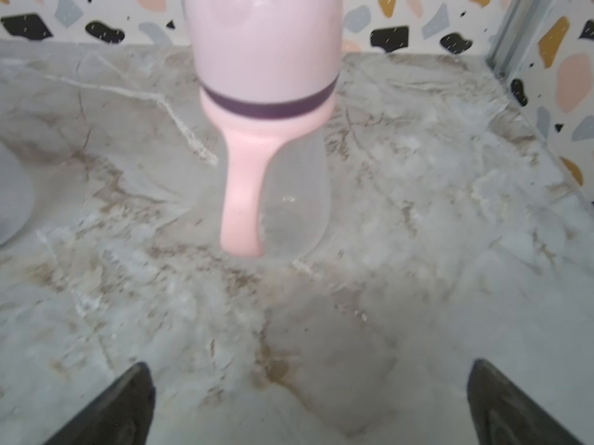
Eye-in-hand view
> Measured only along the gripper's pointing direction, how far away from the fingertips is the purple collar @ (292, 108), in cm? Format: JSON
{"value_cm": 7.7}
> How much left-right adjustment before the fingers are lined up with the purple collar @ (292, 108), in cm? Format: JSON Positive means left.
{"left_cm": 1.0}
